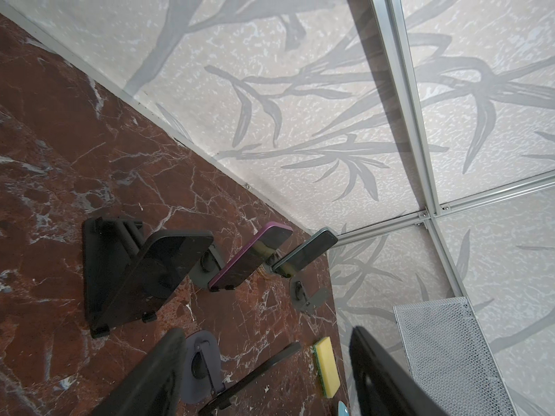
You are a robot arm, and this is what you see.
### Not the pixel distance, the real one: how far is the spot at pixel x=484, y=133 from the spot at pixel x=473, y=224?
around 0.31 m

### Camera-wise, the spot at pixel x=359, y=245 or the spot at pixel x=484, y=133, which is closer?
the spot at pixel x=484, y=133

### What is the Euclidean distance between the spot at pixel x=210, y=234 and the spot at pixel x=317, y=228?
around 0.71 m

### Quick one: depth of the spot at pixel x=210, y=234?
around 0.24 m

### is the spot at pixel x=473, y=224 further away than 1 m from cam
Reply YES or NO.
NO

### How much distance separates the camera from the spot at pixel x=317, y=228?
around 0.91 m

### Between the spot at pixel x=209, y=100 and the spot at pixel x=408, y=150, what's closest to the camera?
the spot at pixel x=209, y=100

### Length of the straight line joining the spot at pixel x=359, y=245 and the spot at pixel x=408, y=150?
around 0.43 m

